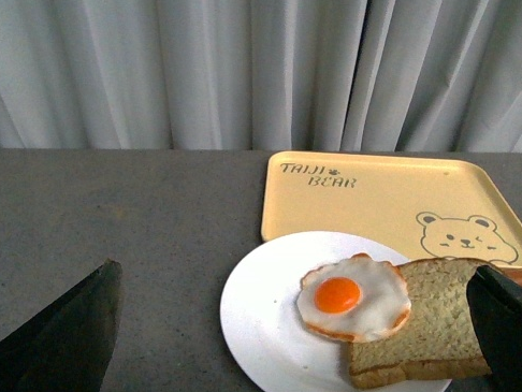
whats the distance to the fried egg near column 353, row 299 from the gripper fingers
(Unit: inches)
11 in
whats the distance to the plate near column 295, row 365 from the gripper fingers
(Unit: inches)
11 in
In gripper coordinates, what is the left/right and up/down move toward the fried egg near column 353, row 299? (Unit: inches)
3 in to the right, 8 in down
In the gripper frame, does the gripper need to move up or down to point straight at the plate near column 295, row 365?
down
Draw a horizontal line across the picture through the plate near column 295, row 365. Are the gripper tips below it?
no
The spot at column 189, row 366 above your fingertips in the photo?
no
